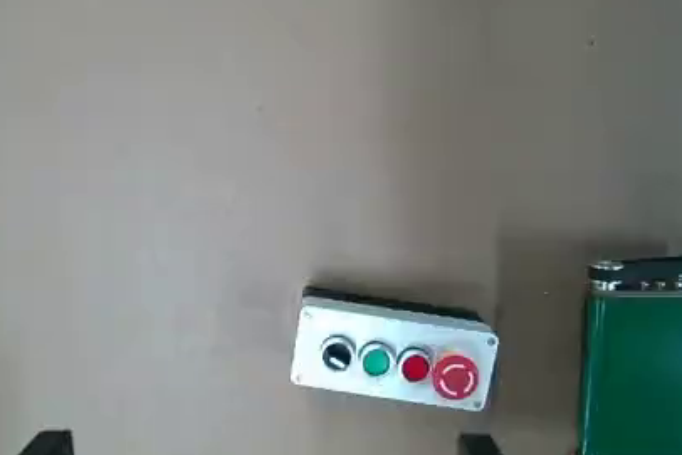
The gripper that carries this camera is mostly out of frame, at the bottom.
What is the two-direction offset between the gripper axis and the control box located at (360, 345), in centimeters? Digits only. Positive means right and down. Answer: +4.8, +9.4
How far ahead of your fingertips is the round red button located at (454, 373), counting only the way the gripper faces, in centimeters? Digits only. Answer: 37.1
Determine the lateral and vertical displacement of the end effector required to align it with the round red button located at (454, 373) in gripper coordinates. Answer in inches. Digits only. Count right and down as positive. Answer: +4.9, +4.5
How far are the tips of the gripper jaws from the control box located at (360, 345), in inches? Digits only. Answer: 15.9
